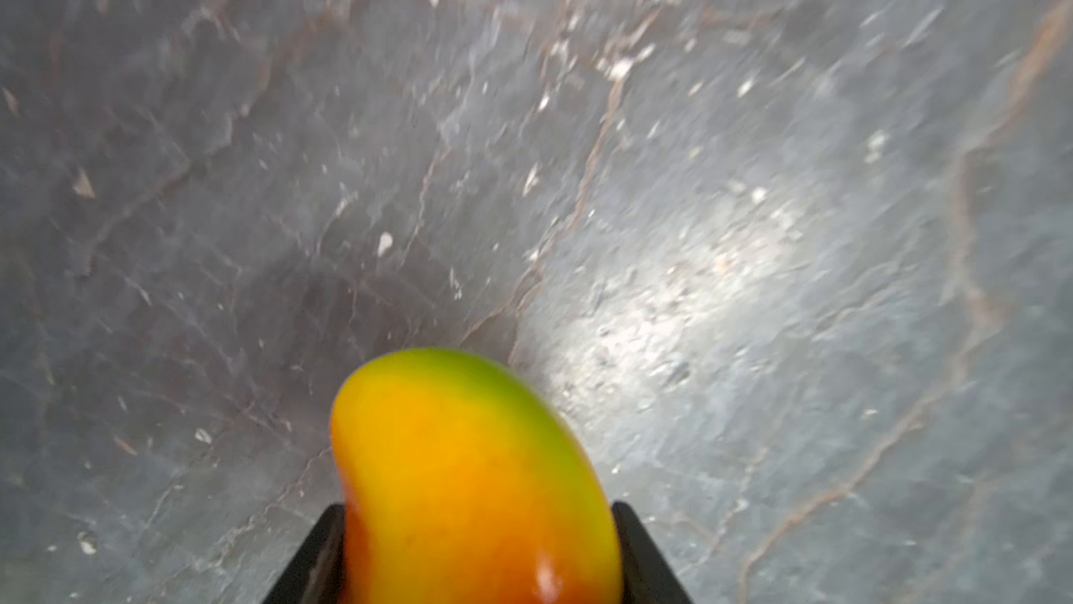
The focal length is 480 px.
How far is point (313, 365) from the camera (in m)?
0.129
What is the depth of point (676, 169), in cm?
12.3
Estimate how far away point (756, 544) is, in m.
0.141
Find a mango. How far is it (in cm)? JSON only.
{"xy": [484, 582], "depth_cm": 6.5}
